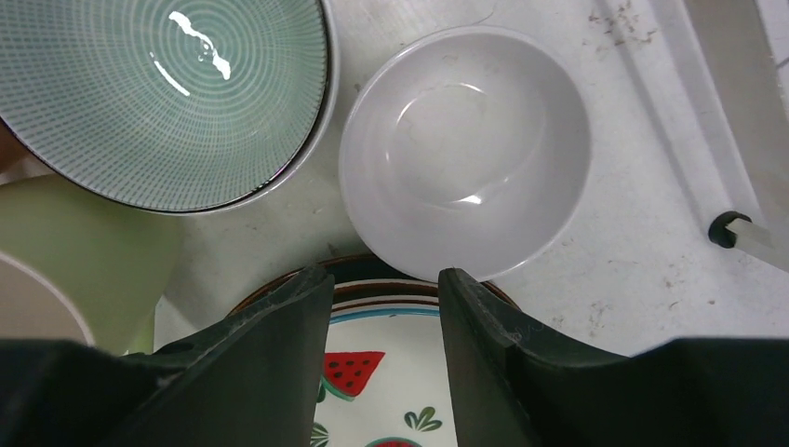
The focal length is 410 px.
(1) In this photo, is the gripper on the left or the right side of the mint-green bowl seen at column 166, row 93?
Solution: right
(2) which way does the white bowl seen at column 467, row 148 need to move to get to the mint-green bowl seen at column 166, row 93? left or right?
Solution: left
